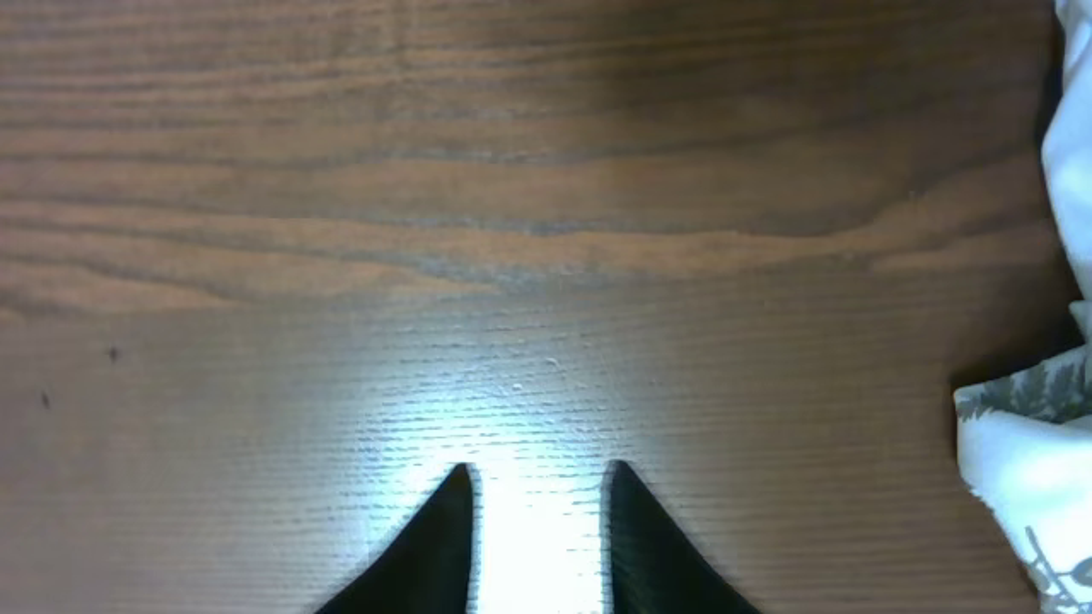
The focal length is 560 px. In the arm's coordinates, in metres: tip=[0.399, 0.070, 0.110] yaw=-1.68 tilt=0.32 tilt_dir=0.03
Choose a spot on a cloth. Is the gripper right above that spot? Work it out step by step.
Cloth: at (1026, 411)
Where the gripper would land: (556, 360)
Offset right in the image: about 0.164 m
Offset up in the image: about -0.013 m
Image right, in the arm's axes = (cos(yaw), sin(yaw)) = (cos(-1.68), sin(-1.68)) = (-0.109, -0.994)
Image up, in the arm's axes = (-sin(yaw), cos(yaw)) = (0.994, -0.109)
Move = offset right * image right + offset up * image up = 0.164 * (-0.109, -0.994) + (-0.013) * (0.994, -0.109) = (-0.031, -0.162) m
Target = tip + move = (0.399, 0.070) + (-0.031, -0.162) = (0.368, -0.092) m
Distance to move = sqrt((-0.031)^2 + (-0.162)^2) = 0.165 m
Lined up (within 0.02 m)? 0.165 >= 0.02, so no
